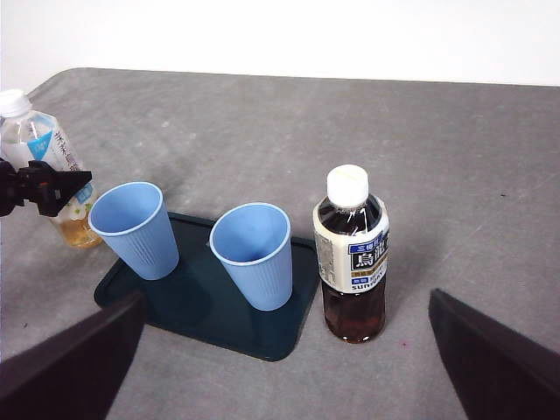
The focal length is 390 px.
In photo terms, if a rope tied to the bottle at x=40, y=148 is pulled rightwards, does the bottle at x=40, y=148 move away from the centre or toward the centre?
toward the centre

If the bottle at x=40, y=148 were removed, would the number of items to the right of the gripper, from the camera's view, go down?
no

